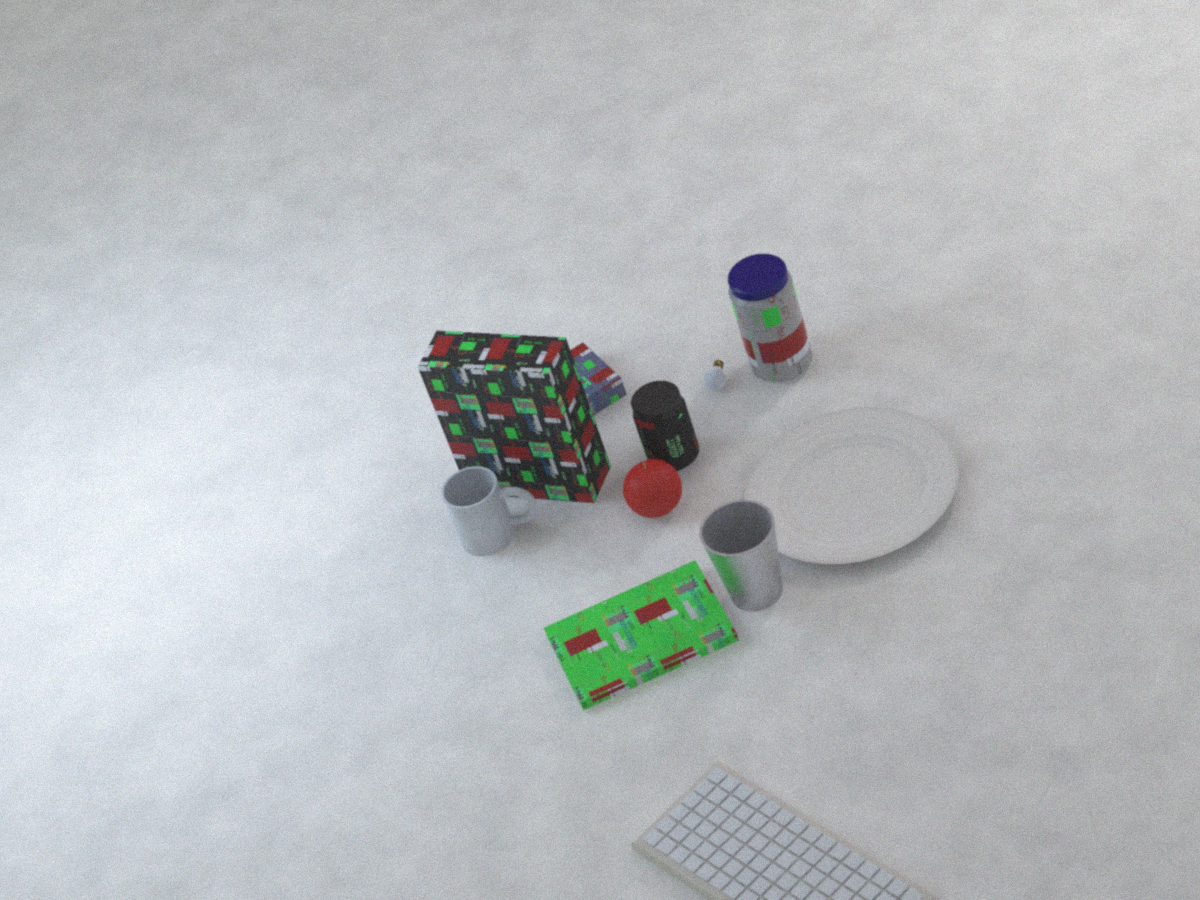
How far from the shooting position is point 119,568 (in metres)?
3.421

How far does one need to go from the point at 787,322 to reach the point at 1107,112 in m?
0.558

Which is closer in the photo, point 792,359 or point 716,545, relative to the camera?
point 716,545

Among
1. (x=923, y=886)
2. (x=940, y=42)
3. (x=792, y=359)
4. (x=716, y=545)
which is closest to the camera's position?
(x=923, y=886)

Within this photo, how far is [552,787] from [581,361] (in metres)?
0.623

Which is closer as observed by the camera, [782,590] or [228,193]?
[782,590]

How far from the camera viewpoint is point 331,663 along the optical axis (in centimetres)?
321.9

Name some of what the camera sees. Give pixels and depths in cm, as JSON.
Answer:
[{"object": "jar", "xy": [664, 424], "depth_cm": 324.5}, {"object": "mug", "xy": [483, 510], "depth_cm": 323.4}]

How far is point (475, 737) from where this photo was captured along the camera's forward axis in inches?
121.49

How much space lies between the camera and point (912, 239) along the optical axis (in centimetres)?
348.5

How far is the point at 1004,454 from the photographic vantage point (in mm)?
3189

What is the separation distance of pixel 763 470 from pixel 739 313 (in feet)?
0.620

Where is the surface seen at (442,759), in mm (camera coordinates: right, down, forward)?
(-168, 330, 3075)

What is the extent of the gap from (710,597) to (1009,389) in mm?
433

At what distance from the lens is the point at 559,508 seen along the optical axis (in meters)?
3.305

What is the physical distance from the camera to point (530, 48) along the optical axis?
397.0cm

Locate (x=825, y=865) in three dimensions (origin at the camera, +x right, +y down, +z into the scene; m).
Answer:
(0.221, 0.408, 2.827)

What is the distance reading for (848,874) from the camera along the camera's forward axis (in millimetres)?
2812
